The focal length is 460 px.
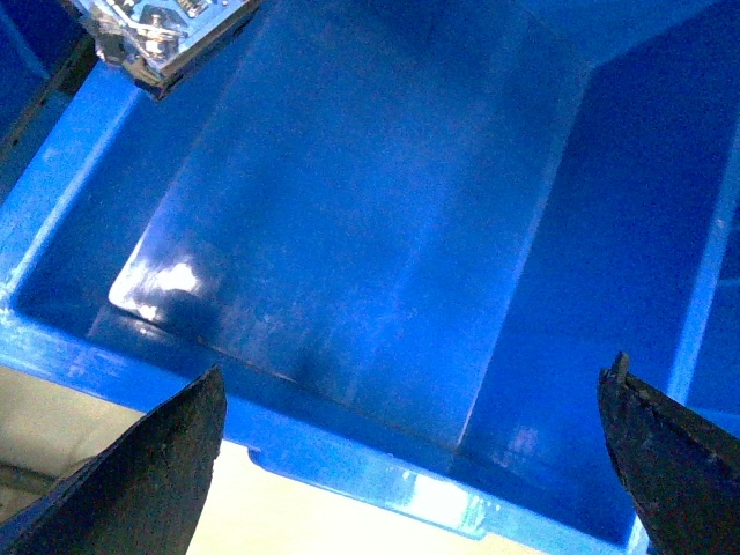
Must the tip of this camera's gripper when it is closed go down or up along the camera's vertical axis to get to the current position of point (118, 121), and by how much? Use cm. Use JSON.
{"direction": "up", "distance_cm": 7.8}

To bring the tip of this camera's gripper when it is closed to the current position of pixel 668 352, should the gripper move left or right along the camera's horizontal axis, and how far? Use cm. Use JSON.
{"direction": "right", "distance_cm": 17.7}

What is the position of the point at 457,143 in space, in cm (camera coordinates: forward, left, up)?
(42.3, -8.0, 12.8)

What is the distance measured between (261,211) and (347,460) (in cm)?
21.3

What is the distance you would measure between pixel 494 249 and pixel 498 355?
3.84 inches

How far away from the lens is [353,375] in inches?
14.07

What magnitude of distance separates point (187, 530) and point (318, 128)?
12.95 inches

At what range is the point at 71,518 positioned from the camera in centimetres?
6.2

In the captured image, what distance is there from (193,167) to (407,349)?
0.704 ft

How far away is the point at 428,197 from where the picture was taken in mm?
405

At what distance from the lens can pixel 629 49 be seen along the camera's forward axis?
459mm

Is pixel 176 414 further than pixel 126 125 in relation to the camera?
No

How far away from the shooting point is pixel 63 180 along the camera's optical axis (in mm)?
148

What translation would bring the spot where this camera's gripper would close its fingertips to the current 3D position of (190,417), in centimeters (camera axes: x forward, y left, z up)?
(-1.6, 4.1, -0.2)

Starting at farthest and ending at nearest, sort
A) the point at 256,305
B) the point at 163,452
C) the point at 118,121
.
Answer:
1. the point at 256,305
2. the point at 118,121
3. the point at 163,452

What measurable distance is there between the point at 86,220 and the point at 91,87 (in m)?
0.05

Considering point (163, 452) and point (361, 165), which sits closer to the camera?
point (163, 452)

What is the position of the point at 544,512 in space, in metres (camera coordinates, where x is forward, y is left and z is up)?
(0.228, -0.087, -0.115)

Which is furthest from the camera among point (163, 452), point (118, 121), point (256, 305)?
point (256, 305)

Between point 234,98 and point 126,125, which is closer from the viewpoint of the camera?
point 126,125

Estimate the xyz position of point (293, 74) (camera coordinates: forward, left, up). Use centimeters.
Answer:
(36.4, 6.1, 16.6)

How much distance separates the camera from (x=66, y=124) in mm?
151

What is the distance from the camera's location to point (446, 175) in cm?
41.5

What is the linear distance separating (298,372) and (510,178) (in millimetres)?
272

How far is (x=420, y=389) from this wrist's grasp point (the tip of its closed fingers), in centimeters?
28.8

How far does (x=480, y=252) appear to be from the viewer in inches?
16.53

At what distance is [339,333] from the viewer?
0.36 m
